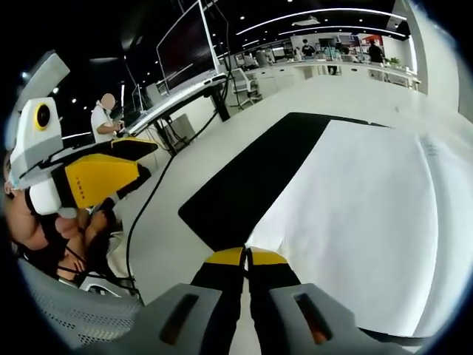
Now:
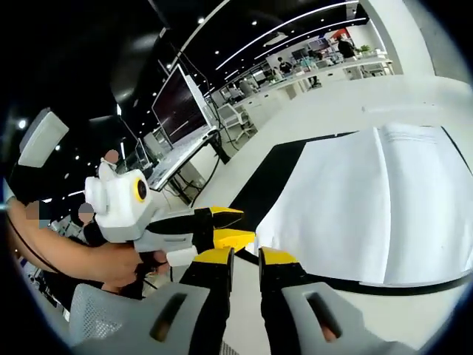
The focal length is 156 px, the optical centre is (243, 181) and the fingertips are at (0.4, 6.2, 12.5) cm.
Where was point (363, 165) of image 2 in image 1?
[408, 170]
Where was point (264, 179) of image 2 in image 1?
[273, 146]
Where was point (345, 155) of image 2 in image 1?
[382, 150]
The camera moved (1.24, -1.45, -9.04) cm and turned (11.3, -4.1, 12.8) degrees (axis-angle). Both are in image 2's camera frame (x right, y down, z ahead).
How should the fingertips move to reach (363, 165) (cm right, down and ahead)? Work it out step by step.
In image 1: (408, 170)
Lens distortion: too large to triangulate
Estimated depth ~ 19.1 cm
Right of the camera ~ 19.0 cm
Down from the camera ~ -2.5 cm
From the fingertips = (right, down, depth) - fingertips = (19.0, -2.5, 19.1) - (0.4, 6.2, 12.5) = (18.6, -8.7, 6.6) cm
Would the fingertips close on that exact spot? no
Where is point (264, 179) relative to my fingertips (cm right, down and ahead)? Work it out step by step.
In image 1: (273, 146)
Lens distortion: small
With the camera's turn undone = (273, 146) rotated by (-11.3, 4.1, -12.8) degrees = (279, 170)
Disparity in x = 279 - 264 = 15 px
Pixels from centre = 279 - 243 = 36 px
Depth = (focal length * move right - pixels from centre * move ahead) / disparity = (156 * 1.24 - 36 * (-9.04)) / 15 = (193.44 - (-325.44)) / 15 = 518.88 / 15 = 34.6 cm
Right of the camera = (x - centre x) * depth / focal length = (264 - 243) * 34.6 / 156 = 4.7 cm
Down from the camera = (y - centre y) * depth / focal length = (179 - 181) * 34.6 / 156 = -0.4 cm
From the fingertips = (right, down, depth) - fingertips = (4.7, -0.4, 34.6) - (0.4, 6.2, 12.5) = (4.3, -6.6, 22.1) cm
Would the fingertips close on that exact spot? no
